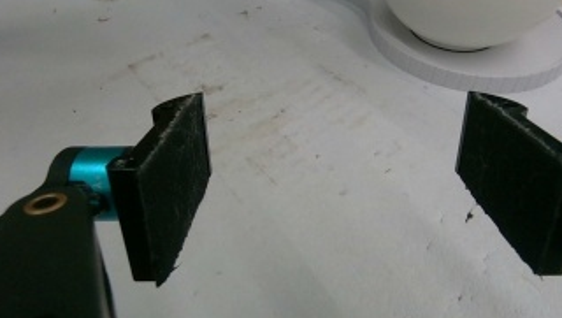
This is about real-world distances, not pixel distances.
point-to-point distance pixel (371, 81)–pixel (157, 252):
9 in
pixel (157, 252) depth:
3 in
pixel (0, 6) camera distance:
16 in
pixel (371, 81) range from camera:
11 in
viewer distance to pixel (540, 0):
9 in
